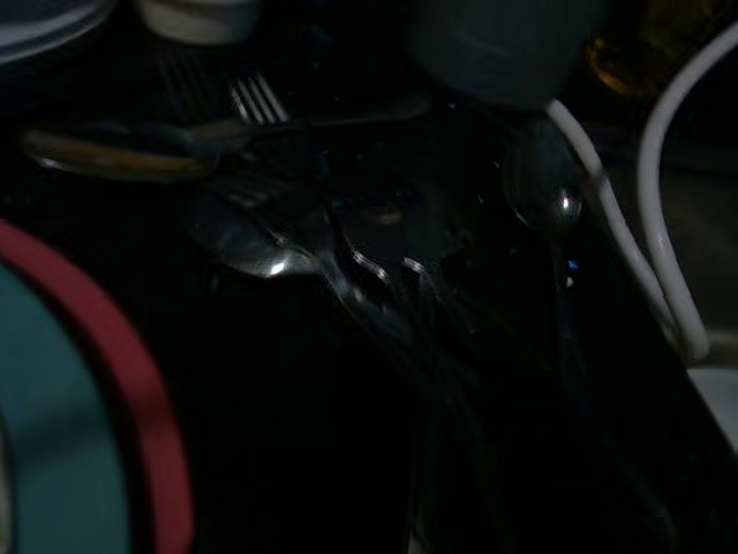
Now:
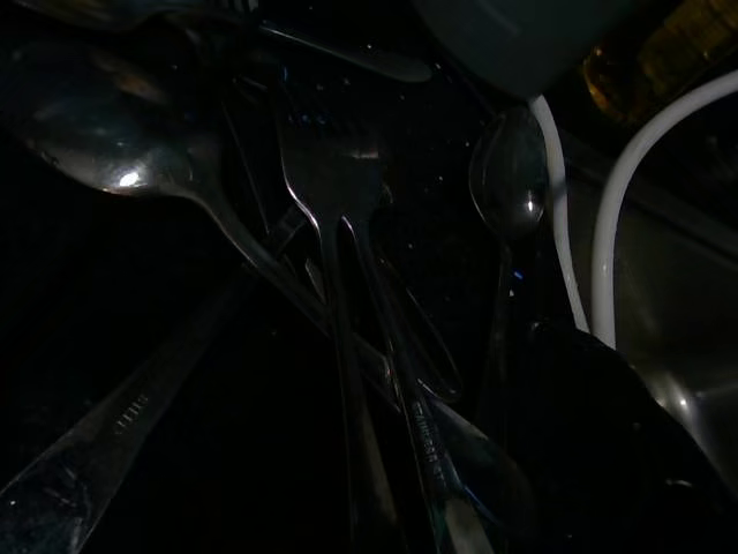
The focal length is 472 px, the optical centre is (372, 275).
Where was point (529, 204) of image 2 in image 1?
[565, 201]
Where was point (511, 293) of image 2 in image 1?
[569, 283]
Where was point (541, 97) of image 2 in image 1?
[555, 101]
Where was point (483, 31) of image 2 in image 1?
[485, 65]
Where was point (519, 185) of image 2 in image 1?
[551, 187]
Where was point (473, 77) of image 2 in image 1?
[487, 105]
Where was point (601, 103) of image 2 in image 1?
[618, 87]
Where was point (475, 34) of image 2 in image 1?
[478, 69]
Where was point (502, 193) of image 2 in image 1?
[538, 198]
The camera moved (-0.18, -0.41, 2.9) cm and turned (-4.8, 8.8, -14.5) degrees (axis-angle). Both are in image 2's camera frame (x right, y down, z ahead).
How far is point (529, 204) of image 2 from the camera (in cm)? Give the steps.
Same point in image 1: (565, 201)
Lens distortion: small
With the camera's turn undone = (565, 201) rotated by (4.8, -8.8, 14.5) degrees = (504, 205)
Disparity in x = 504 − 529 = -25 px
Pixels from centre = 504 − 372 = 132 px
Depth = (focal length × move right − pixels from centre × move ahead) / disparity = (472 × (-0.18) − 132 × 2.9) / (-25) = (-84.96 − 382.8) / (-25) = -467.76 / (-25) = 18.7 cm
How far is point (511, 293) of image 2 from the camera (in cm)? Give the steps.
Same point in image 1: (569, 283)
Lens distortion: small
With the camera's turn undone = (569, 283) rotated by (4.8, -8.8, 14.5) degrees = (486, 282)
Disparity in x = 486 − 511 = -25 px
Pixels from centre = 486 − 372 = 114 px
Depth = (focal length × move right − pixels from centre × move ahead) / disparity = (472 × (-0.18) − 114 × 2.9) / (-25) = (-84.96 − 330.6) / (-25) = -415.56 / (-25) = 16.6 cm
